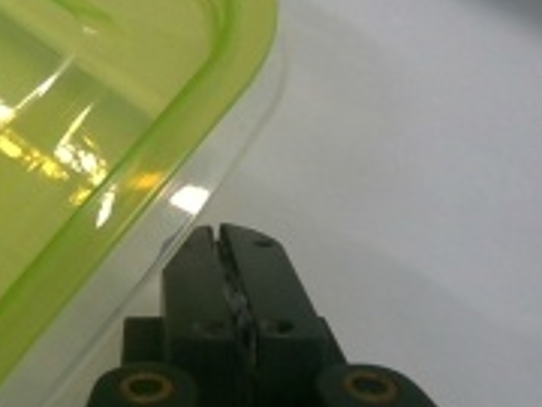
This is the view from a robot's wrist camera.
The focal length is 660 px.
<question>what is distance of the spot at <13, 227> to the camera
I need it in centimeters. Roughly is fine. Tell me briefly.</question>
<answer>It's roughly 14 cm from the lens.</answer>
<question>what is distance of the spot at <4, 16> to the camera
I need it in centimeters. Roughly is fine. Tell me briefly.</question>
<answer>It's roughly 16 cm from the lens.</answer>
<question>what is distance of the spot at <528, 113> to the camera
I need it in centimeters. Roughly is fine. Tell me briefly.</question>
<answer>It's roughly 16 cm from the lens.</answer>
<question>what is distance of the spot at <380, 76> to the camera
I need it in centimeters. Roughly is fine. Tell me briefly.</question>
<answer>It's roughly 16 cm from the lens.</answer>
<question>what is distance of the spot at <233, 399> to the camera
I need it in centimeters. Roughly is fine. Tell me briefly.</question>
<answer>It's roughly 8 cm from the lens.</answer>
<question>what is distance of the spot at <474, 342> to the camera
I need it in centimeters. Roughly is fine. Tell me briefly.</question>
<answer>It's roughly 14 cm from the lens.</answer>
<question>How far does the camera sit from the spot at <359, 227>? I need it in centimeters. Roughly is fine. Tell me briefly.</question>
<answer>I'd estimate 15 cm.</answer>
